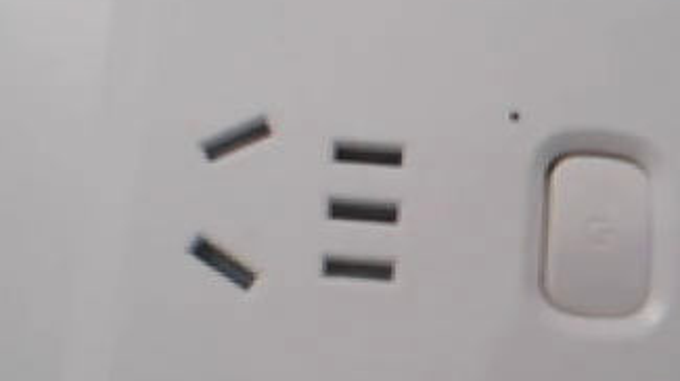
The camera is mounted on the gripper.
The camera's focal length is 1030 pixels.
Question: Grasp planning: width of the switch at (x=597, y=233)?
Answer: Something like 1.1 cm.

